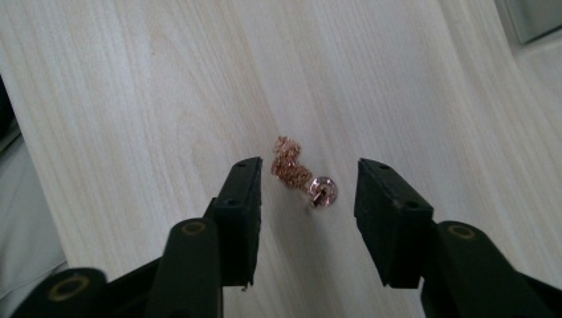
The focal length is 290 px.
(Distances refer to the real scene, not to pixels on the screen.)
Let me check the distance from the spot at pixel (239, 115) to the spot at pixel (357, 276). -> Around 3.5in
Is it the spot at pixel (377, 200) or the spot at pixel (239, 115) that's closer to the camera? -> The spot at pixel (377, 200)
Next, the distance between the spot at pixel (125, 93) and the spot at pixel (61, 115). -> Around 1.2in
How much distance separates the camera from the spot at pixel (61, 115)? -> Around 4.9in
depth of the spot at pixel (125, 93) -> Around 5.0in
How far away does the spot at pixel (538, 241) sit from the point where this was shot? -> Around 5.1in
